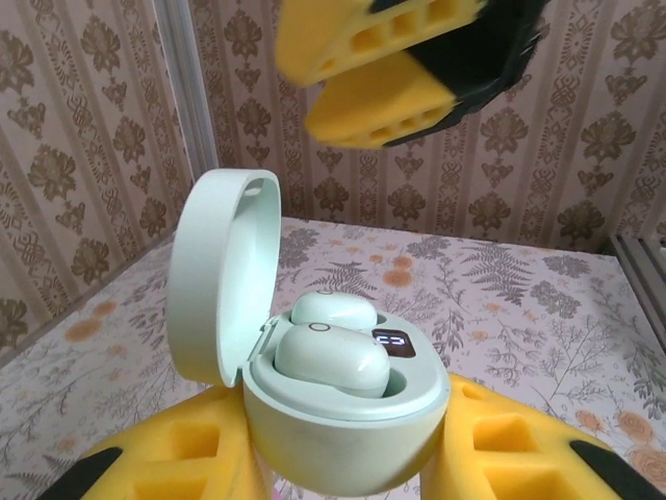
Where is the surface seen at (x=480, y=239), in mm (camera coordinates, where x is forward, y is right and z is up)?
(717, 255, 21)

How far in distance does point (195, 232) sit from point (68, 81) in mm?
610

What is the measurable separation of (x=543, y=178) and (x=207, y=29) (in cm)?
59.8

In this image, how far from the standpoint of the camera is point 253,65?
2.223 ft

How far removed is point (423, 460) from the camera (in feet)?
0.22

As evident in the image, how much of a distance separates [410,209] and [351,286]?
0.24m

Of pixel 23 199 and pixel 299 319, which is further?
pixel 23 199

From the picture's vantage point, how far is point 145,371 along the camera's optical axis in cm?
44.0

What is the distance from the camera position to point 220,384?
68 mm

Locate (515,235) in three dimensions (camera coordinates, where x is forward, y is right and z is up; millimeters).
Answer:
(692, 307, 25)

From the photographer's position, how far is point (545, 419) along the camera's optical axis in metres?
0.07

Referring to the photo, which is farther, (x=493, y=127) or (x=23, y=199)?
(x=493, y=127)

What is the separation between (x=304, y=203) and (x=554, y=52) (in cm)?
46.9

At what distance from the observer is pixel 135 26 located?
2.013 ft

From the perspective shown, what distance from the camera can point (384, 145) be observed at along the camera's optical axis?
0.616 ft

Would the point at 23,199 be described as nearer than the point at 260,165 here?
Yes

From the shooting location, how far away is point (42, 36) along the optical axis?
19.16 inches

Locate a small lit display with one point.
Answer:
[389,339]
